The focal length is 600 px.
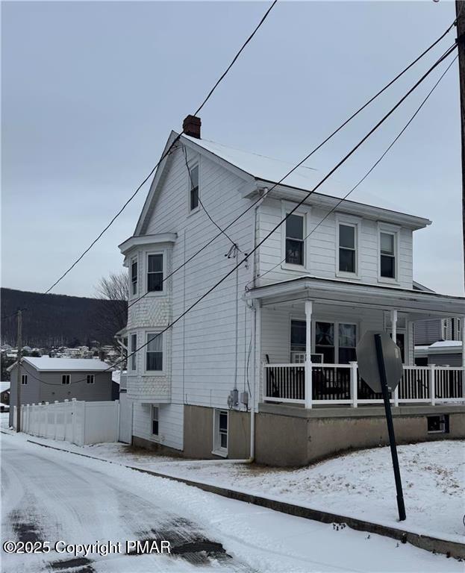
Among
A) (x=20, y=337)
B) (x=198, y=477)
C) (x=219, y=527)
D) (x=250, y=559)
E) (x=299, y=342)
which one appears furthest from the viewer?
(x=20, y=337)

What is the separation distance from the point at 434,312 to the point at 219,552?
38.1 ft

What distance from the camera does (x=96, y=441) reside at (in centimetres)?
2455

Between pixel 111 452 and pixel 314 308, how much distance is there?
31.2ft

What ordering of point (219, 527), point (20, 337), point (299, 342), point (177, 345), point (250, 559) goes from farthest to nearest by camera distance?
point (20, 337)
point (177, 345)
point (299, 342)
point (219, 527)
point (250, 559)

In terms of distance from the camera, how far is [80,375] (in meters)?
49.4

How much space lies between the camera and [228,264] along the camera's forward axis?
17.3 m

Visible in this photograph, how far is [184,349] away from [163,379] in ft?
5.09

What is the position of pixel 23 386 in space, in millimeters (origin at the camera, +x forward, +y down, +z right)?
(51250, 8604, -17912)

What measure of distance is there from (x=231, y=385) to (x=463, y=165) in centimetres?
1070

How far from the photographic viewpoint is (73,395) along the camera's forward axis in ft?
161

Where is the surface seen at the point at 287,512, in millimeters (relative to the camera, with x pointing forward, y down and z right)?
(8680, 3288, 802)

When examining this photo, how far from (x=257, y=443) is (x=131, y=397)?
771 cm

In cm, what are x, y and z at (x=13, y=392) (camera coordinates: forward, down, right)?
(5034, 895, -1848)

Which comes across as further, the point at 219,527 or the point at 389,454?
the point at 389,454

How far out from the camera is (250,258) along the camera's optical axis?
1611cm

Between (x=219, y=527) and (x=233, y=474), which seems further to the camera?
(x=233, y=474)

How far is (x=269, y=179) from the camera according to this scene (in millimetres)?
16156

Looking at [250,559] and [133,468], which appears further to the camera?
[133,468]

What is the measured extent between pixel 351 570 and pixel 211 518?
2.80 m

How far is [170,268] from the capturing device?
825 inches

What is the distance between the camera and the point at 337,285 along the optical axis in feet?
45.5

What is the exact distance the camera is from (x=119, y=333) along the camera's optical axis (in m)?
28.8
